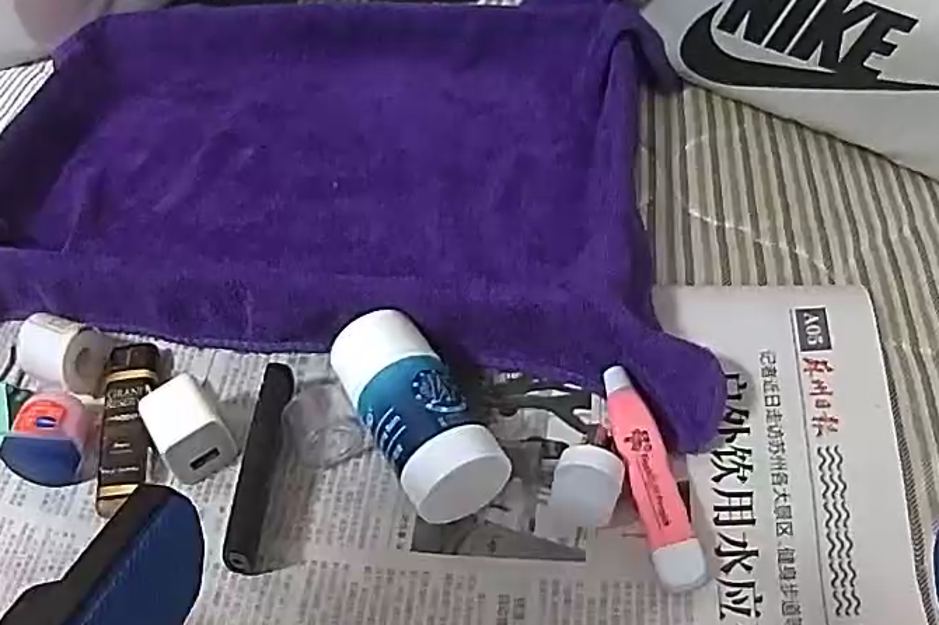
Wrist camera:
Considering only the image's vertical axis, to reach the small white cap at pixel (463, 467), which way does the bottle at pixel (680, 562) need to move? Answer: Up.
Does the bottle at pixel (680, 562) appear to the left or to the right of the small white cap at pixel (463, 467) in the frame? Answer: Right.
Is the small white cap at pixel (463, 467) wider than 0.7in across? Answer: Yes.
